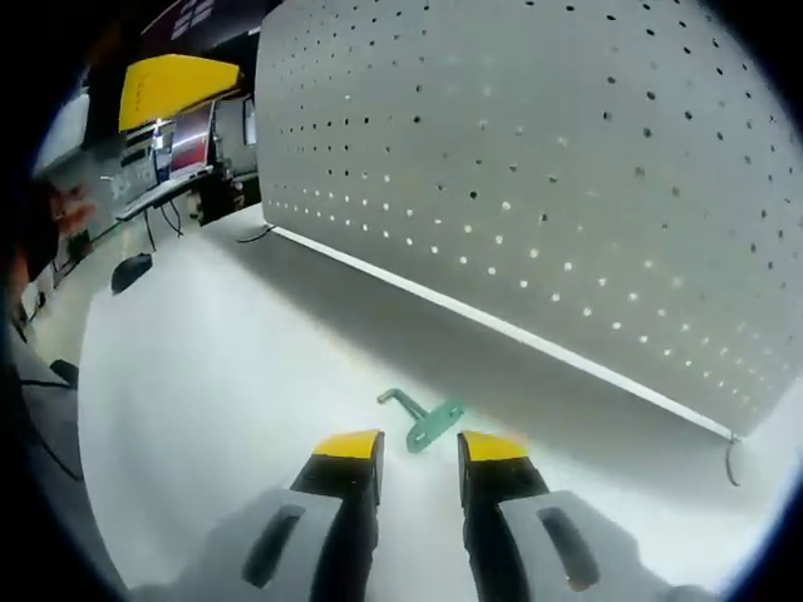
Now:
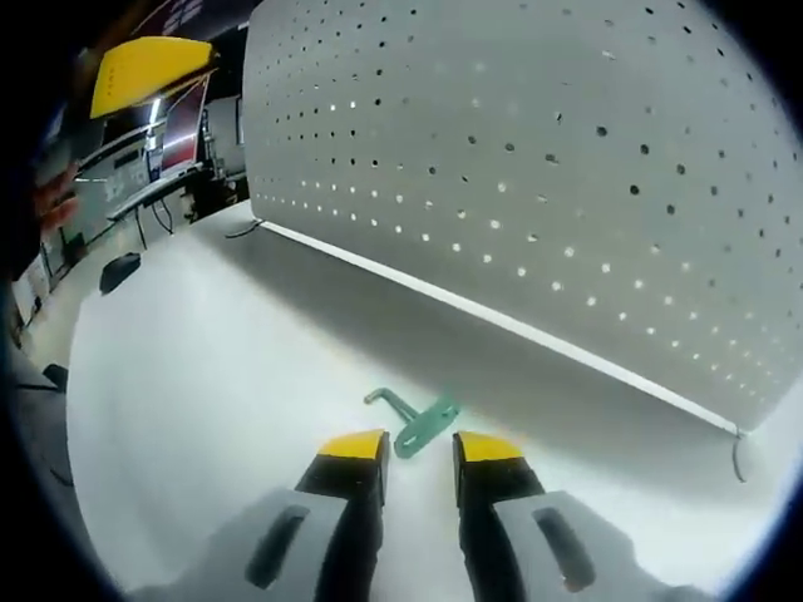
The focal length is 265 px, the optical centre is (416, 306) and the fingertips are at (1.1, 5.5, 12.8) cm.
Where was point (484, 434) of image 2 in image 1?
[489, 434]
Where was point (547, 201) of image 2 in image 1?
[547, 218]
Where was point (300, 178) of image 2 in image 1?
[313, 188]
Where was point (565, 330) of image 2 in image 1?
[564, 338]
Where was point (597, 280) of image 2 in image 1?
[595, 292]
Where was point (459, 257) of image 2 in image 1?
[466, 269]
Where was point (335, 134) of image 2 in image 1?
[349, 148]
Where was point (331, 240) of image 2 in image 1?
[343, 248]
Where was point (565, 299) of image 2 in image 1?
[564, 309]
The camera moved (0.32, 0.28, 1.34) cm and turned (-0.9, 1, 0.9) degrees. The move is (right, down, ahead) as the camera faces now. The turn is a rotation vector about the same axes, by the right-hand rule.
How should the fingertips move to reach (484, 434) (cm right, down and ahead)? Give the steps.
In image 1: (489, 434)
Lens distortion: too large to triangulate
Estimated depth ≈ 12.8 cm
Right of the camera ≈ 3.7 cm
Down from the camera ≈ 6.9 cm
From the fingertips = (right, down, depth) − fingertips = (3.7, 6.9, 12.8) − (1.1, 5.5, 12.8) = (2.6, 1.4, 0.0) cm
Between the fingers? maybe
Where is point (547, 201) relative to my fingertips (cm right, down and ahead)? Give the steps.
In image 1: (547, 218)
Lens distortion: too large to triangulate
Estimated depth ≈ 13.3 cm
Right of the camera ≈ 7.7 cm
Down from the camera ≈ -6.2 cm
From the fingertips = (right, down, depth) − fingertips = (7.7, -6.2, 13.3) − (1.1, 5.5, 12.8) = (6.6, -11.7, 0.5) cm
Between the fingers? no
